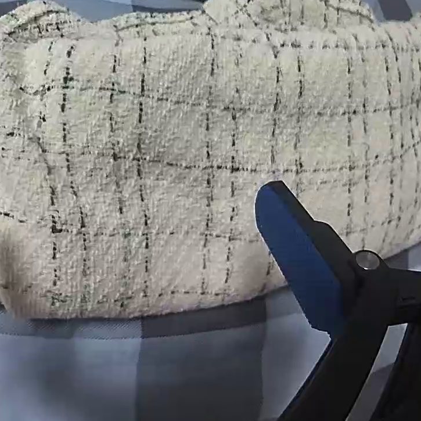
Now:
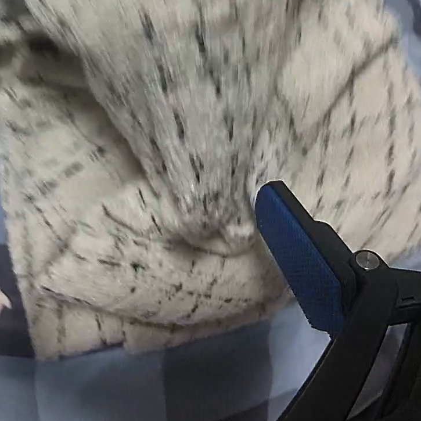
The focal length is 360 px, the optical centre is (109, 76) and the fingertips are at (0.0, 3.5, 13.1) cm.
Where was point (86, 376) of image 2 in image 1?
[67, 364]
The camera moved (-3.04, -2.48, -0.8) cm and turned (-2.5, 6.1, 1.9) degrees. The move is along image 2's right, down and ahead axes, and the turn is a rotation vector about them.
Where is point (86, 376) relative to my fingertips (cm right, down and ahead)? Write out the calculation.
Same point in image 1: (67, 364)
Lens distortion: too large to triangulate
Depth by eye ≈ 16.2 cm
Right of the camera ≈ -1.4 cm
Down from the camera ≈ 18.3 cm
From the fingertips = (right, down, depth) − fingertips = (-1.4, 18.3, 16.2) − (0.0, 3.5, 13.1) = (-1.4, 14.8, 3.1) cm
Is that point where the fingertips would close? no
